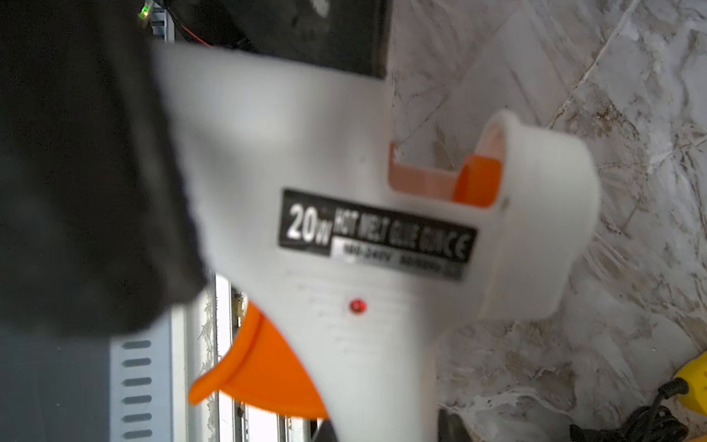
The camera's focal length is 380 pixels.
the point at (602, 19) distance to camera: 12.0 in
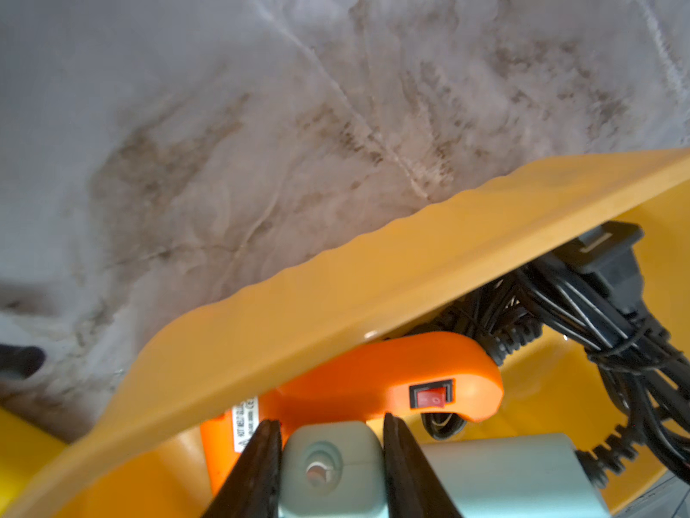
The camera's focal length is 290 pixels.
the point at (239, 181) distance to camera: 3.9 in
